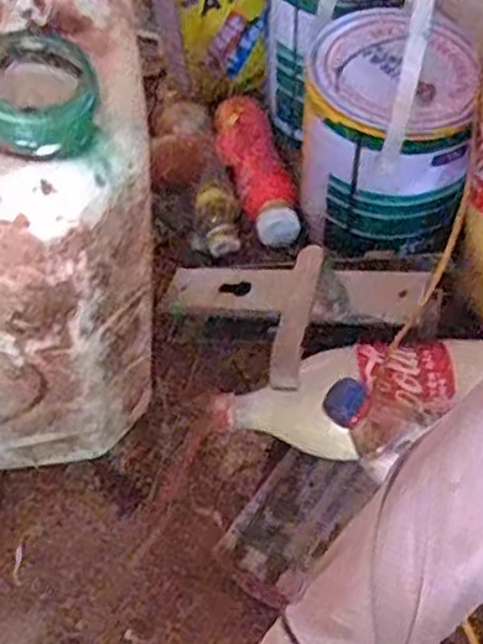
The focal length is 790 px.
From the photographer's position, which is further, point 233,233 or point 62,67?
point 233,233

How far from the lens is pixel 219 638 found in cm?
56.3

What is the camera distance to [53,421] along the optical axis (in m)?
0.581

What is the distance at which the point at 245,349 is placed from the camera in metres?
0.668

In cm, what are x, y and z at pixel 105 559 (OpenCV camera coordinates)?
(-10.5, 18.5, 62.1)

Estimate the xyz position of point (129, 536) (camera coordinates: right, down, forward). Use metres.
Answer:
(-0.088, 0.170, 0.628)

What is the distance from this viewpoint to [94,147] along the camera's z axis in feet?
1.347

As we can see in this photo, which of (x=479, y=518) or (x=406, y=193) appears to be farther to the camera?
(x=406, y=193)

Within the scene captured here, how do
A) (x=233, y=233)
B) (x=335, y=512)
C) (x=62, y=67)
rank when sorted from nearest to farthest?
(x=62, y=67) → (x=335, y=512) → (x=233, y=233)

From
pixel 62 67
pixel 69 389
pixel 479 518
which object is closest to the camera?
pixel 479 518

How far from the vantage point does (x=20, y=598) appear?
60.7cm

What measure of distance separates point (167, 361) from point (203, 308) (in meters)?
0.056

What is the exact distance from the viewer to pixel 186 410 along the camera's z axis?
2.218 feet

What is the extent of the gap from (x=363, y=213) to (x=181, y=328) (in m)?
0.188

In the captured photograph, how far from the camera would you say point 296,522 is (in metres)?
0.610

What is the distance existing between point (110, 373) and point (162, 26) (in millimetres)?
435

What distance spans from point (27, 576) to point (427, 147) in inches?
18.00

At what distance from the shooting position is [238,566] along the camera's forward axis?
59.3 cm

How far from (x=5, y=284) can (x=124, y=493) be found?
0.881 feet

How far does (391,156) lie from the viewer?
620mm

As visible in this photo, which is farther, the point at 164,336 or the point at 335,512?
the point at 164,336

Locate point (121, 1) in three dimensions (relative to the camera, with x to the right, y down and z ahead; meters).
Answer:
(-0.070, -0.190, 0.484)

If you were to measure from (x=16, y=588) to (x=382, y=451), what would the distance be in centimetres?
30.7
